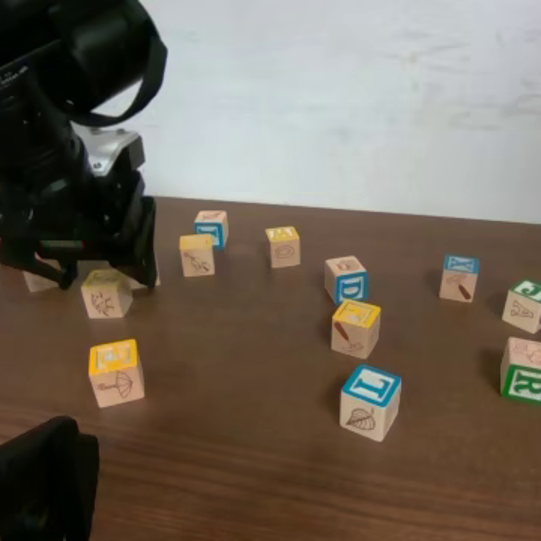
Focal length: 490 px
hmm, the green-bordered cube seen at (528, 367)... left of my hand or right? The green-bordered cube seen at (528, 367)? right.
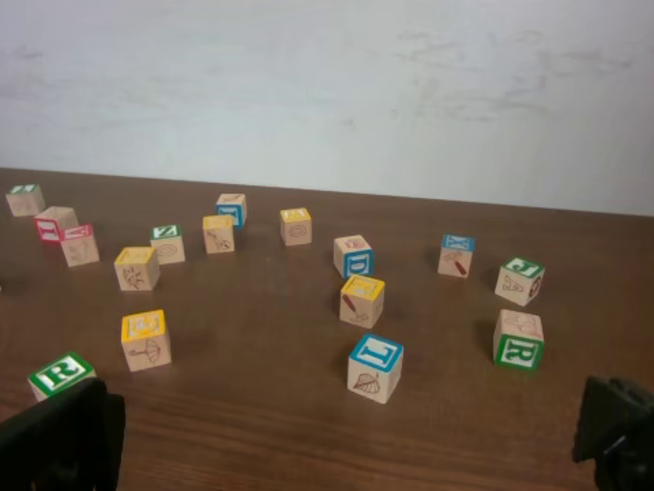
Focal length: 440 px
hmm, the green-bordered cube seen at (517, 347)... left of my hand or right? The green-bordered cube seen at (517, 347)? right.
